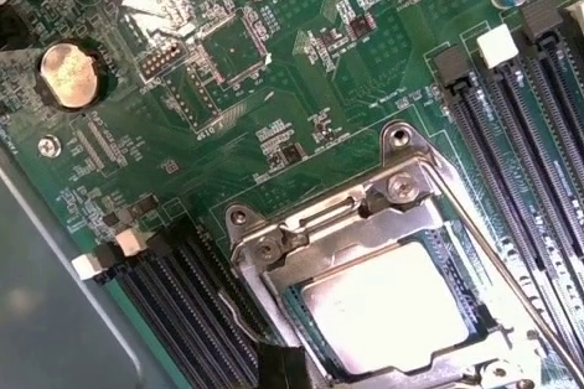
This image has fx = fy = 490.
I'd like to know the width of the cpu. ~43 mm.
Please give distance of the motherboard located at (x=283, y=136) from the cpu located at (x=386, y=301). ~61 mm.
